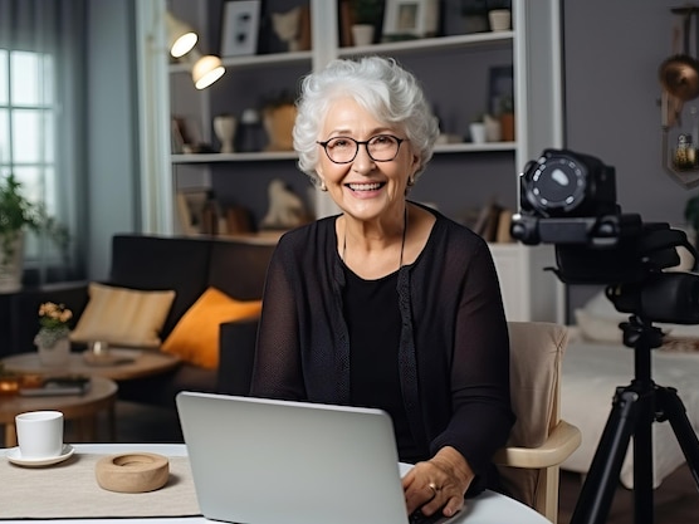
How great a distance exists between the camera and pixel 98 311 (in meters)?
4.39

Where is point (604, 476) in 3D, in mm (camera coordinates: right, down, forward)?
(322, 272, 1442)

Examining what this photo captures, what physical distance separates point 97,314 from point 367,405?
276cm

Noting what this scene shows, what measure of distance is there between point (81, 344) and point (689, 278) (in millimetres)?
3230

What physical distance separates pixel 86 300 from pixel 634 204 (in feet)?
6.96

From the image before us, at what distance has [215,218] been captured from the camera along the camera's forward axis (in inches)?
204

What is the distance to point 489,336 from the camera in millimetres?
1711

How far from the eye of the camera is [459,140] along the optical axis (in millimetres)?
4462

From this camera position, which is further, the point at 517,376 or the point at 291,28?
the point at 291,28

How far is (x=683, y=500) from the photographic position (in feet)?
10.6

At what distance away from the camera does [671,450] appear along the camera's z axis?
3.29m

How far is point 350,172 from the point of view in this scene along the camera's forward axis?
175 centimetres

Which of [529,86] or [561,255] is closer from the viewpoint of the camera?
[561,255]

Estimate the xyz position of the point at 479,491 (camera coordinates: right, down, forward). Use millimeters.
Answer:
(172, 305, 1511)

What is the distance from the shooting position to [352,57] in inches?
187

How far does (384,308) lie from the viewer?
1.81m

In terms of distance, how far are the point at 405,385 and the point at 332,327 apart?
0.51 feet

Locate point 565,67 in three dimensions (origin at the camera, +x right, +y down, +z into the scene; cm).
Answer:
(78, -70, 411)

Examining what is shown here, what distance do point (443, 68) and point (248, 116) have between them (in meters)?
1.00

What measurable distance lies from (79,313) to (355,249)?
2.81 meters

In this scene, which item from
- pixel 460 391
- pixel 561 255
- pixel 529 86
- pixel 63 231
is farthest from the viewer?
pixel 63 231

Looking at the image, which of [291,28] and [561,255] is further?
[291,28]

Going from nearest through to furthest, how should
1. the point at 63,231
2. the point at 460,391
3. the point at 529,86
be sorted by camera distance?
the point at 460,391 → the point at 529,86 → the point at 63,231
